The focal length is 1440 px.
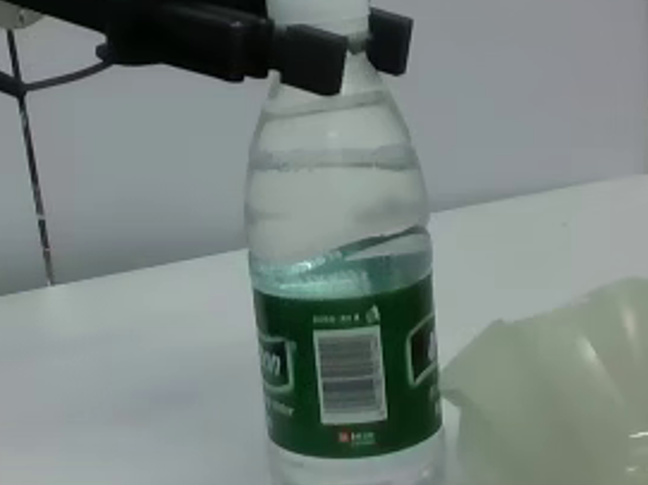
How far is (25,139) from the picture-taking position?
2.853 feet

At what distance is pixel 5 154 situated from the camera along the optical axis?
868 mm

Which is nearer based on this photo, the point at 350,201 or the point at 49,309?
the point at 350,201

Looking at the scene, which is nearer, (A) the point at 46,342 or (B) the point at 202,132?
(A) the point at 46,342

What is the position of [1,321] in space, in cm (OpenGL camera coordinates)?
(-18.2, -4.5, -81.2)

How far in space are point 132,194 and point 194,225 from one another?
0.04 metres

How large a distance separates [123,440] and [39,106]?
11.69 inches

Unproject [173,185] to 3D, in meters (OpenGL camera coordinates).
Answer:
(-0.094, 0.036, -0.899)

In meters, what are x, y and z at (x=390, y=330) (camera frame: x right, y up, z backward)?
(0.021, -0.028, -0.461)

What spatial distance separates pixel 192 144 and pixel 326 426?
0.45 meters

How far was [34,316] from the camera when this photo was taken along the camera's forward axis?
816mm

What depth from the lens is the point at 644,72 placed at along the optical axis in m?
0.95

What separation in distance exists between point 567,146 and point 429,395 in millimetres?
505

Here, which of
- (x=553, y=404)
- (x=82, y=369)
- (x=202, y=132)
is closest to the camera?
(x=553, y=404)

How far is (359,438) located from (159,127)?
0.46 meters

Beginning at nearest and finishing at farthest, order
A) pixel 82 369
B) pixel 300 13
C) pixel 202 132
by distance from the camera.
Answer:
pixel 300 13, pixel 82 369, pixel 202 132

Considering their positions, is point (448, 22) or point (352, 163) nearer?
point (352, 163)

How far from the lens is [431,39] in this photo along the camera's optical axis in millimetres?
911

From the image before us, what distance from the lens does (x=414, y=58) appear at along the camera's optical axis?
0.91m

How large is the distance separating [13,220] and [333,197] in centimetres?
46.4

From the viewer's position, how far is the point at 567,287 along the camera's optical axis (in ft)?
2.53

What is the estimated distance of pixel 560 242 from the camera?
0.85m

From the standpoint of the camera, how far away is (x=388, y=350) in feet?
1.52
